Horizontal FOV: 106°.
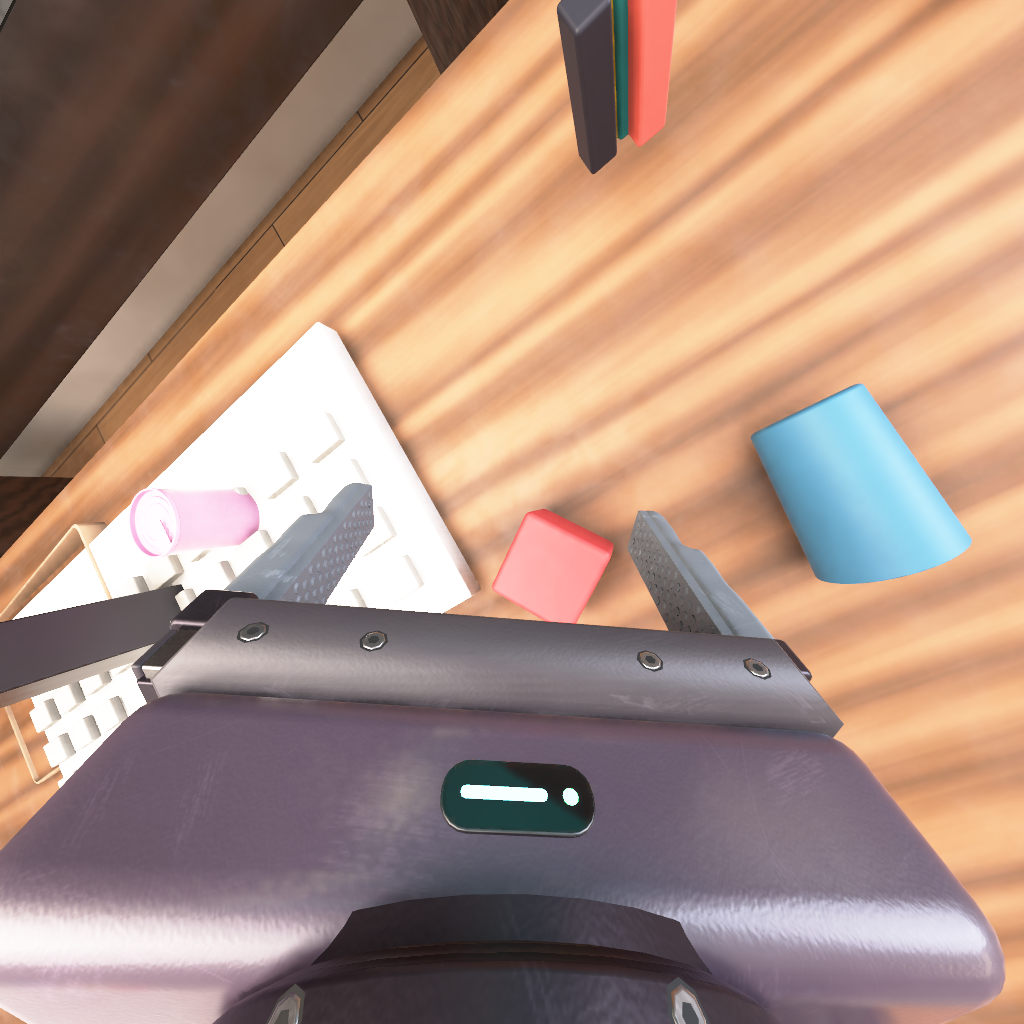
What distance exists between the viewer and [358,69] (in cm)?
110.7

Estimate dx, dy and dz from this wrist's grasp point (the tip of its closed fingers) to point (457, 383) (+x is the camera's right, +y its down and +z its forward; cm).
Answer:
(-4.1, -10.6, 14.3)

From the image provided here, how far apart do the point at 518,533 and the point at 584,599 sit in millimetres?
58

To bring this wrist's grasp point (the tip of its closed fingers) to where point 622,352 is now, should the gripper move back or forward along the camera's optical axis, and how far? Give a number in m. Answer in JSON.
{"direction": "forward", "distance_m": 0.105}

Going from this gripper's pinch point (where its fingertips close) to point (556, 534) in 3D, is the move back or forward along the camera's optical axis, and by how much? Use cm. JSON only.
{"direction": "forward", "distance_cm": 7.5}

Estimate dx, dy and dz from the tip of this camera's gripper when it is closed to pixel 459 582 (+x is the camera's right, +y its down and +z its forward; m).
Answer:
(-0.037, 0.051, 0.128)

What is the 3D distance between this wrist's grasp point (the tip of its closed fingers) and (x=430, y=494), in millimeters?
170

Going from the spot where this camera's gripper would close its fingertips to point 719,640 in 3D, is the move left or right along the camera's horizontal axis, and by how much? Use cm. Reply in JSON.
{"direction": "right", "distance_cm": 4.5}

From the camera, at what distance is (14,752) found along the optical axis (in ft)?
1.754

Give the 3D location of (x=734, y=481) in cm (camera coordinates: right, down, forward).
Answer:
(14.7, -2.0, 25.2)

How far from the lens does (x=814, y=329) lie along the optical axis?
0.235 metres

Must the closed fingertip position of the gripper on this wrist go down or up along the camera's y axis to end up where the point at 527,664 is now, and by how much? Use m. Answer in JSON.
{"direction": "down", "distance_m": 0.024}

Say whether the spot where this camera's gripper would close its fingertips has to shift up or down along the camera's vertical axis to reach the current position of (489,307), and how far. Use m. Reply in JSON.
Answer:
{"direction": "up", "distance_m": 0.161}

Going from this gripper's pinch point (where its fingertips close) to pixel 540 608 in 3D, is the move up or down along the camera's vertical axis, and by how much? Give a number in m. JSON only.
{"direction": "down", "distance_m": 0.059}

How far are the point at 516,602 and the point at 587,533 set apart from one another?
6.7 centimetres

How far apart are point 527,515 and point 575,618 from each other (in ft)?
0.234

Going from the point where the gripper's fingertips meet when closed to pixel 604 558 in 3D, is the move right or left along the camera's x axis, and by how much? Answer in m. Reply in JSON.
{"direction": "right", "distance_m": 0.059}

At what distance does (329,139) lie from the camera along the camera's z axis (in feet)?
3.998

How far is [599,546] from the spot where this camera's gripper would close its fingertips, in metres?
0.093

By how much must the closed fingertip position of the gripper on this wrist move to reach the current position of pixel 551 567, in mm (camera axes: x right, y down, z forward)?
(28, 33, 77)
